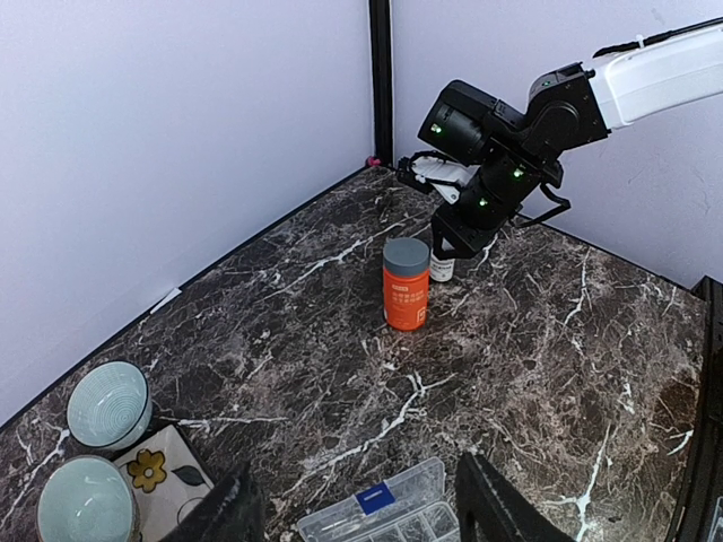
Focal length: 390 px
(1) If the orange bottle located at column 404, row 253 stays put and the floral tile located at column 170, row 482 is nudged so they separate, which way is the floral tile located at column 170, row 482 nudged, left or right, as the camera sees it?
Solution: left
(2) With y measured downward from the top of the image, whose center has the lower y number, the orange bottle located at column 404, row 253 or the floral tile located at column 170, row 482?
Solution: the orange bottle
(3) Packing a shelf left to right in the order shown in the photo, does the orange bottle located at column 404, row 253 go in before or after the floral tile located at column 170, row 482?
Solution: after
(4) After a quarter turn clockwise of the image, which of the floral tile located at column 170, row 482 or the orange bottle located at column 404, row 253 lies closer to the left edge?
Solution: the floral tile
